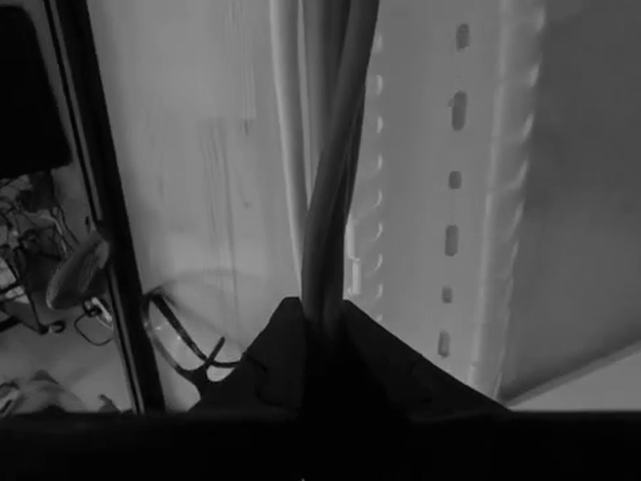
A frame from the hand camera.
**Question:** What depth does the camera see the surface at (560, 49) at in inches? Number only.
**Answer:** 5.6

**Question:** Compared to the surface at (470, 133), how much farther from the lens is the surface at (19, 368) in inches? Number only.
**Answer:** 86.7

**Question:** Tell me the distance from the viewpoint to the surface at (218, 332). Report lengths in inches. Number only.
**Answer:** 11.4

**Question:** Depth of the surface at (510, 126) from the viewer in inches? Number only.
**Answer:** 6.2

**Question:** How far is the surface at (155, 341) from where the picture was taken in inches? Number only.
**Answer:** 13.1

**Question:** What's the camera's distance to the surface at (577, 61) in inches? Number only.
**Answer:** 5.6

